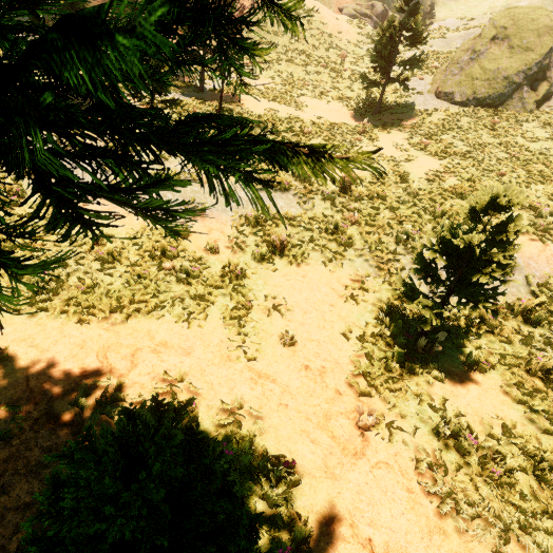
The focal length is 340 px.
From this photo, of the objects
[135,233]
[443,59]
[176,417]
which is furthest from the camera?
[443,59]

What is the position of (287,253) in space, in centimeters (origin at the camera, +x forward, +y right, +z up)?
(978, 29, 67)

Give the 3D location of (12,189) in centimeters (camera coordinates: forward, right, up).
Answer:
(939, -787, 259)

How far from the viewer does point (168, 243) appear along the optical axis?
9065 millimetres

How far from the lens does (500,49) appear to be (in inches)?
738

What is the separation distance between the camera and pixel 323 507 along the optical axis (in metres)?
4.95

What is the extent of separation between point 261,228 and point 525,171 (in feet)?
36.3

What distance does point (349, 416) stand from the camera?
6153 mm

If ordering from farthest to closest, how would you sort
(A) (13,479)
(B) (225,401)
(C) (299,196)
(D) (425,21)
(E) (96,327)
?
(D) (425,21) > (C) (299,196) > (E) (96,327) > (B) (225,401) > (A) (13,479)

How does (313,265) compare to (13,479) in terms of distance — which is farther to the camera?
(313,265)

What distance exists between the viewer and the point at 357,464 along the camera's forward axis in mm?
5490

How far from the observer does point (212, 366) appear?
6512 mm

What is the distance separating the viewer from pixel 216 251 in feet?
31.2

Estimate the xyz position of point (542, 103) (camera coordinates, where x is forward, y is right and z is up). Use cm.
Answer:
(1863, 1410, 922)

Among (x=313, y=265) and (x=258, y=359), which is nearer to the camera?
(x=258, y=359)

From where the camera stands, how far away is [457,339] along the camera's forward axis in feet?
25.5

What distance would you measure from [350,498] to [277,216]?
7.70 metres

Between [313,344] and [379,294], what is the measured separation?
2.63 m

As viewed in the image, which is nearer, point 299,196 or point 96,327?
point 96,327

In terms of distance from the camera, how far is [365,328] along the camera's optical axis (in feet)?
26.3

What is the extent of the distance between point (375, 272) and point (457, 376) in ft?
10.9

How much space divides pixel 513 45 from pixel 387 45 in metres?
6.55

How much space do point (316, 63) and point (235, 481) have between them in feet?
86.5
